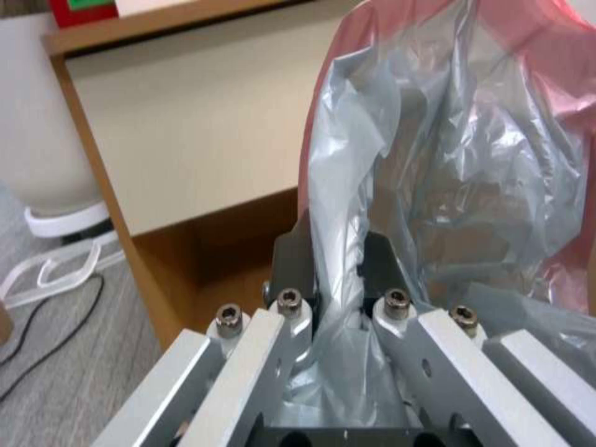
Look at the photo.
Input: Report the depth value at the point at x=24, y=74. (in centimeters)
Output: 74 cm
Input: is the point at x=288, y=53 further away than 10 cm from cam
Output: yes
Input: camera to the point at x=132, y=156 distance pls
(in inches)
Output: 12 in
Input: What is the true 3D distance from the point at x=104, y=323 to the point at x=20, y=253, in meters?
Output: 0.58 m
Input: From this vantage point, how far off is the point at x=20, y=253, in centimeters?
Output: 100 cm
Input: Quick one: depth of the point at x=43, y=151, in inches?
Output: 32 in
